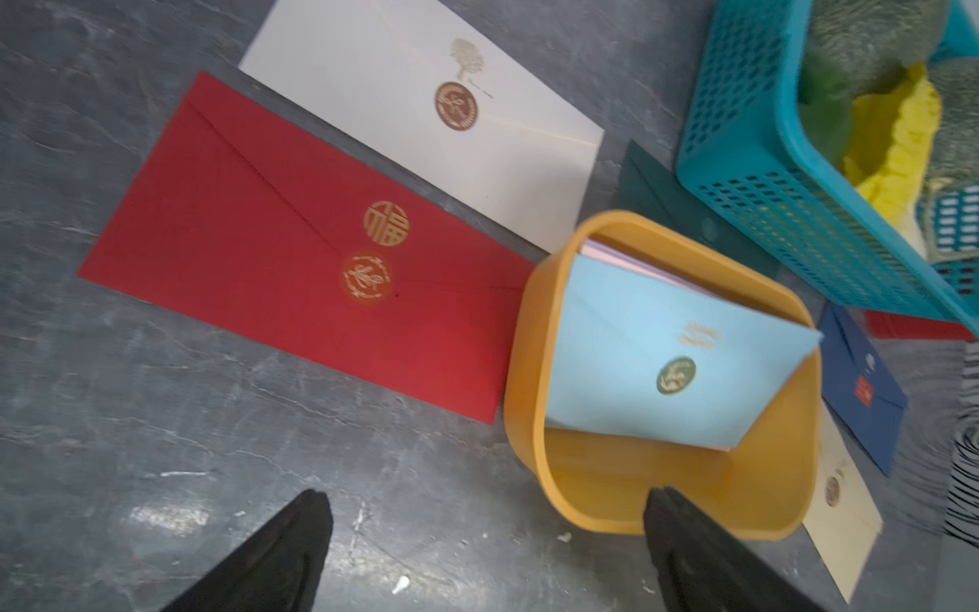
**Question:** Could you estimate how far the green envelope located at (654, 194) is from the fingertips of the gripper? Use a full sentence.
**Answer:** The straight-line distance between the gripper tips and the green envelope located at (654, 194) is 28.3 centimeters.

**Question:** Sideways, where's the white envelope located at (362, 60) compared to the fingertips? Use a full sentence.
**Answer:** The left-right offset of the white envelope located at (362, 60) with respect to the end effector is 7.5 centimeters to the left.

**Question:** pointing at the red envelope located at (260, 234): required horizontal and vertical move
Use a full sentence.
**Answer:** In the wrist camera view, aligning the jaws with the red envelope located at (260, 234) takes a move of 12.1 centimeters to the left and 3.8 centimeters up.

